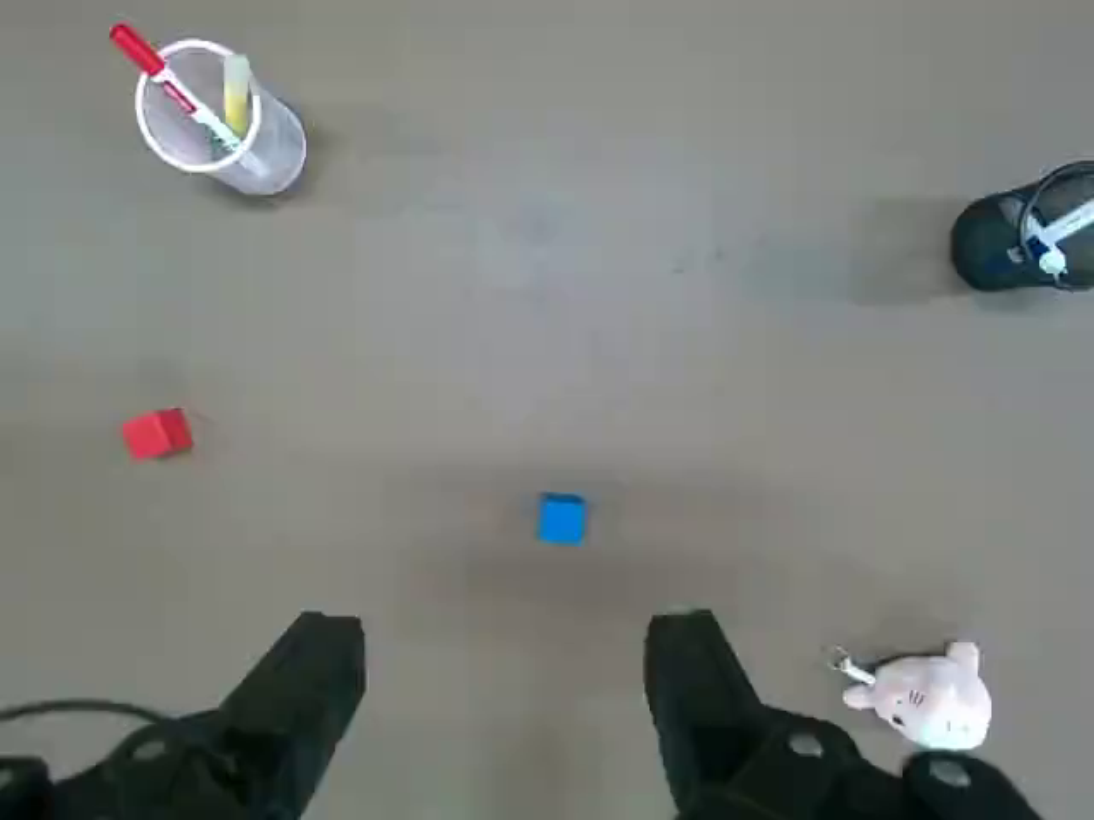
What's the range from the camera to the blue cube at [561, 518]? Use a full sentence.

The distance between the lens and the blue cube at [561, 518] is 22.2 inches.

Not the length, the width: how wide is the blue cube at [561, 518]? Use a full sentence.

The span of the blue cube at [561, 518] from edge to edge is 1.5 inches.

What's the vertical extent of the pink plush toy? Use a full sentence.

In this pose, the height of the pink plush toy is 2.5 inches.

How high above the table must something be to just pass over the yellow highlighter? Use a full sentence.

The top of the yellow highlighter is 4.1 inches above the table.

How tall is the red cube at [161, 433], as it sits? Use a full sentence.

The red cube at [161, 433] stands 1.5 inches high.

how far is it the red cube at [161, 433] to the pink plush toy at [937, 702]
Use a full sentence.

From the red cube at [161, 433] to the pink plush toy at [937, 702] it is 27.3 inches.

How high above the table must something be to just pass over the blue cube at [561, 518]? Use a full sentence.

Measured up from the table, the highest point of the blue cube at [561, 518] is at 1.3 inches.

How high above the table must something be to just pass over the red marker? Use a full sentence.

The top of the red marker is 4.9 inches above the table.

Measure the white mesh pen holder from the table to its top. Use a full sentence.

In this pose, the height of the white mesh pen holder is 3.8 inches.

